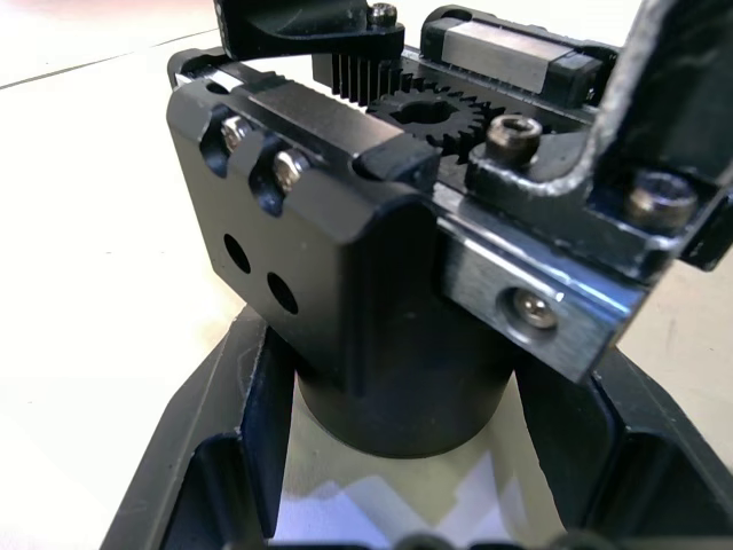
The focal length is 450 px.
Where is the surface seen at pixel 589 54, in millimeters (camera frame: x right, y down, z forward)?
(33, -33, 66)

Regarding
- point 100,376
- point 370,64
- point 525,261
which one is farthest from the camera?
point 100,376

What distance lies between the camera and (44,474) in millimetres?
87

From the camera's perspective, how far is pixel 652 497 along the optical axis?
6.0 cm

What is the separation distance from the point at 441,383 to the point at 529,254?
0.029 meters

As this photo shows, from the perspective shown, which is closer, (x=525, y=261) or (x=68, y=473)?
(x=525, y=261)

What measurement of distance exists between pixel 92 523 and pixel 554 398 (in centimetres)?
8.6

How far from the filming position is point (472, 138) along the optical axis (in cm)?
6.0

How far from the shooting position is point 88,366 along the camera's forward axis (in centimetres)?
10.4

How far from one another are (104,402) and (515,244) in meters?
0.093

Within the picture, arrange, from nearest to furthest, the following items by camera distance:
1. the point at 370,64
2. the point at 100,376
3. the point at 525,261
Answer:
the point at 525,261
the point at 370,64
the point at 100,376

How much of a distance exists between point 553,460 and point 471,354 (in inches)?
0.97

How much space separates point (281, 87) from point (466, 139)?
2.7 cm

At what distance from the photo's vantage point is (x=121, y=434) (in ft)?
0.304

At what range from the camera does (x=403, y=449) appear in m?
0.089

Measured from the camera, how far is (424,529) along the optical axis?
8.5 centimetres

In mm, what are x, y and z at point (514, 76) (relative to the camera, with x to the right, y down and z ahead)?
(22, -30, 68)

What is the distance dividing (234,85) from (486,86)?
38 mm

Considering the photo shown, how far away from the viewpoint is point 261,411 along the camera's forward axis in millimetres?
64

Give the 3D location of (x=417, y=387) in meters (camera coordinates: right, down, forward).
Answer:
(0.008, 0.018, 0.069)

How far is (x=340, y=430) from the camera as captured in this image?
80mm

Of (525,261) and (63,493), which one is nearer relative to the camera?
(525,261)

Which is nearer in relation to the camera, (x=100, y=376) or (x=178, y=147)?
(x=178, y=147)
